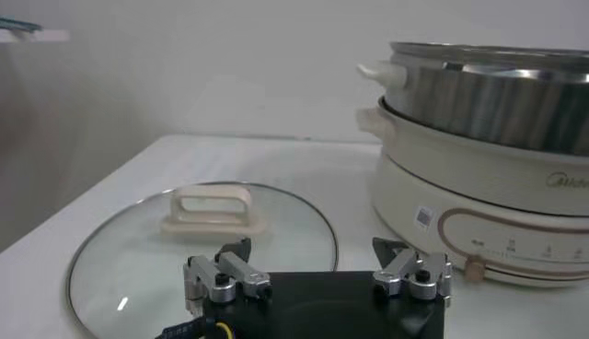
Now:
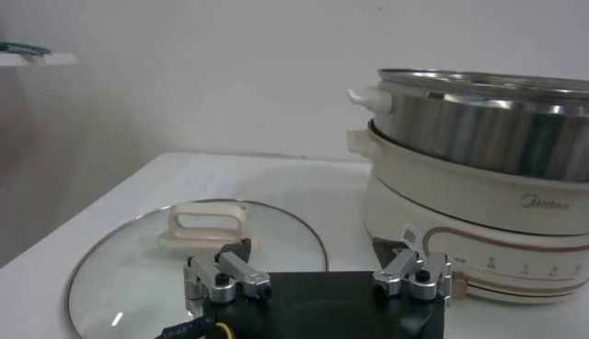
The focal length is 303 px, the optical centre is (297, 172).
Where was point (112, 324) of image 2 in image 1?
[118, 309]
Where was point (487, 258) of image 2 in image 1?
[507, 240]
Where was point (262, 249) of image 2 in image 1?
[269, 232]
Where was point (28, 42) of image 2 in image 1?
[17, 20]
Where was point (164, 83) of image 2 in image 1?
[162, 62]
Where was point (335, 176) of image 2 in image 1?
[341, 158]
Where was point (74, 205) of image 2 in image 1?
[75, 190]
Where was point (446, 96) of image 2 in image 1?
[466, 67]
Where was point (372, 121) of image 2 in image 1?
[383, 98]
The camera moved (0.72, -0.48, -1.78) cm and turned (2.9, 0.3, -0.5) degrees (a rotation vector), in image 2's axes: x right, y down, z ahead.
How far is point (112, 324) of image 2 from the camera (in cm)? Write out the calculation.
In image 1: (118, 309)
Lens distortion: small
Without the rotation = (118, 309) rotated by (-2.9, -0.3, 0.5) degrees = (110, 327)
Shift in y = 327 − 324 = 3 px, too small to triangulate
Estimated depth ≈ 26.9 cm
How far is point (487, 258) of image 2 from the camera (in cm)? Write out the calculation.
In image 1: (507, 240)
Lens distortion: small
Without the rotation = (507, 240) rotated by (-2.9, -0.3, 0.5) degrees = (507, 258)
Shift in x = 507 − 487 = 20 px
Pixels from centre = 507 − 297 = 210 px
Depth = (focal length × move right − pixels from centre × move ahead) / shift = (303 × 0.72 − 210 × (-1.78)) / 20 = (218.16 − (-373.8)) / 20 = 591.96 / 20 = 29.6 cm
